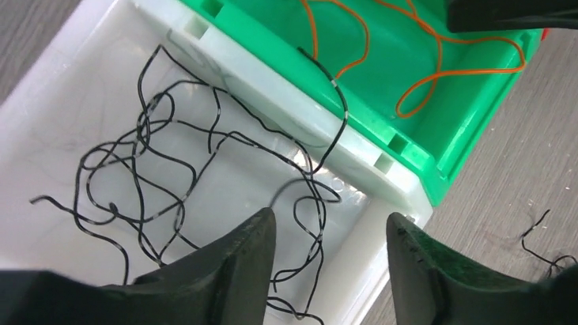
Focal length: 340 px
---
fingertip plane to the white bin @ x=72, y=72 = 2.5 cm
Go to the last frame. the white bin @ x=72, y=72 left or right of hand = left
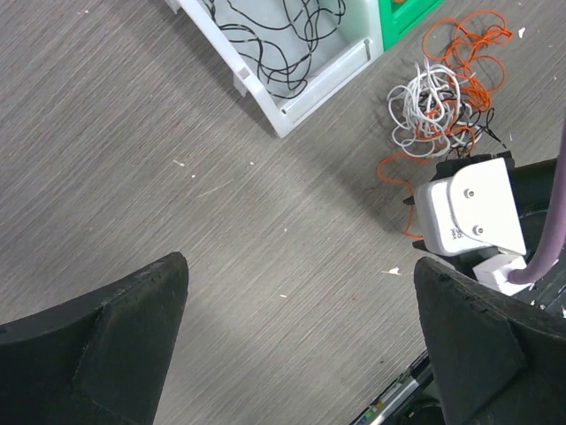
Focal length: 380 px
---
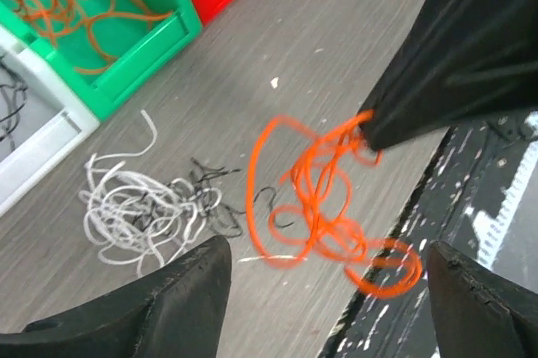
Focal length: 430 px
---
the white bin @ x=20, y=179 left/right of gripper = left
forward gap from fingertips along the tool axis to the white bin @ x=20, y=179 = 12.1 cm
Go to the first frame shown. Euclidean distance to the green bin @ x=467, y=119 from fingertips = 9.7 cm
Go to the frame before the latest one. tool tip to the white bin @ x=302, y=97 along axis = 19.9 cm
